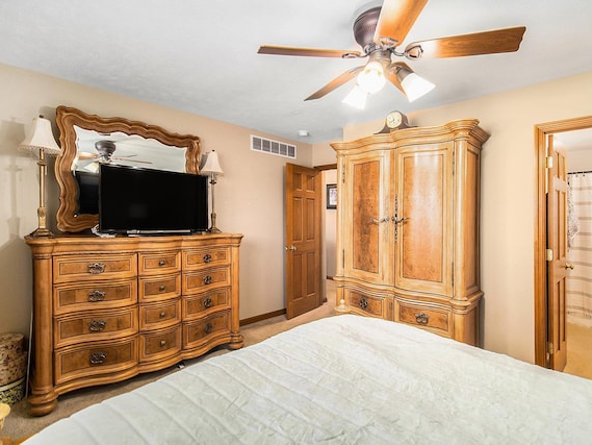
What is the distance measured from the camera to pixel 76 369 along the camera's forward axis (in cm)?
226

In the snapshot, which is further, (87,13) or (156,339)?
(156,339)

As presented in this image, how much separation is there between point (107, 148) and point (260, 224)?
191cm

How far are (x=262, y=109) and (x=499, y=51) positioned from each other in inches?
87.0

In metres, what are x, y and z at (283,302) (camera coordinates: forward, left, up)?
(4.39, 0.17, -1.13)

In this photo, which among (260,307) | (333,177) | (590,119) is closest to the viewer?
(590,119)

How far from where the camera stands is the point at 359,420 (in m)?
0.92

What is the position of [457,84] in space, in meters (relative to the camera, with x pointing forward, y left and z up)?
(2.59, -1.35, 1.15)

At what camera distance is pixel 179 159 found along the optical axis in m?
3.28

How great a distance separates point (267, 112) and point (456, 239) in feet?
7.21

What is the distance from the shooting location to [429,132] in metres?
2.51

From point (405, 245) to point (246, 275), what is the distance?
2.09m

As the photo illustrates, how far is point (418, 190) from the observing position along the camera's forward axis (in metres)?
2.59

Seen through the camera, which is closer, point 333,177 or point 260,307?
point 260,307

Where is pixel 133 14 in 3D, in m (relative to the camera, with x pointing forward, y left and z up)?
(1.73, 0.90, 1.15)

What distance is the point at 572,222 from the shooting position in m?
4.14

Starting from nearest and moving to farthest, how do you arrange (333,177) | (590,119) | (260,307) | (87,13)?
(87,13)
(590,119)
(260,307)
(333,177)

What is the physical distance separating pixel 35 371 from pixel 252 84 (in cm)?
265

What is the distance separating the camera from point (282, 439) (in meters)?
0.84

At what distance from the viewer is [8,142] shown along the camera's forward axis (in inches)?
93.2

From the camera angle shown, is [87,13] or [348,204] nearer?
[87,13]

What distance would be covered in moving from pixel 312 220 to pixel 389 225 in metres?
1.93

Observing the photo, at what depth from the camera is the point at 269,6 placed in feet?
5.40
